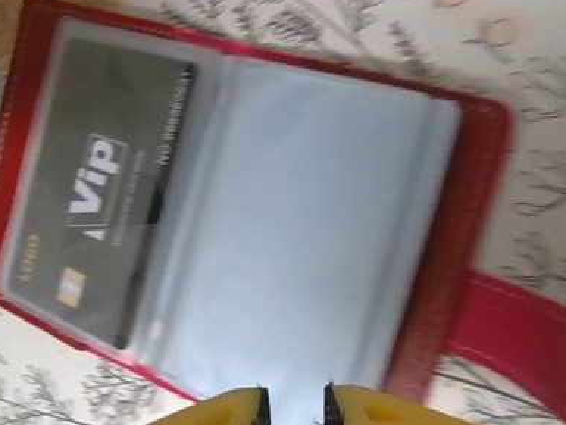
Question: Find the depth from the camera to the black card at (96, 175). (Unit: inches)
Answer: Its depth is about 6.9 inches.

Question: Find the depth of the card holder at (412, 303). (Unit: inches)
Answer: Its depth is about 5.6 inches.

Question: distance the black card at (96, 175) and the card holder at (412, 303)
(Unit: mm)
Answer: Estimated: 100 millimetres.

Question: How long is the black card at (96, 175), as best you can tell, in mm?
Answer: Roughly 85 millimetres.

